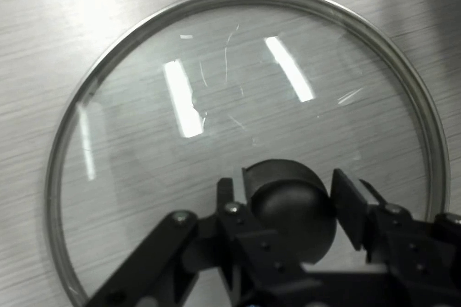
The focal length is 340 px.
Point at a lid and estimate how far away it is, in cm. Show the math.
Location: (255, 76)
Edge pixels: (47, 175), (420, 78)
Size in pixels = sqrt((420 - 47)^2 + (175 - 78)^2) = 385 px
True size ≈ 23.0 cm
Depth = focal length * true size / size in pixels = 340 * 23.0 / 385 = 20.3 cm
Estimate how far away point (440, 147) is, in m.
0.22
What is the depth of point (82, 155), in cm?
18.9
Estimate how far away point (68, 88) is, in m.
0.18
